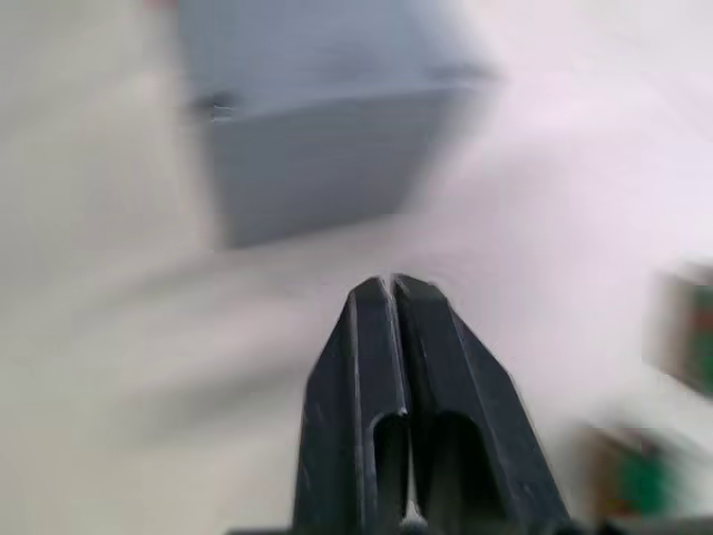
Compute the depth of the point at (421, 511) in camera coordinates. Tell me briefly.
Seen from the camera, the point at (421, 511) lies at a depth of 2.5 in.
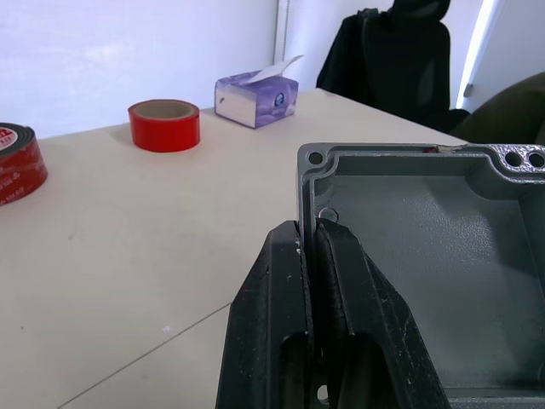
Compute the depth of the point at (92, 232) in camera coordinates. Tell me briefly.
Seen from the camera, the point at (92, 232) lies at a depth of 12.4 in.
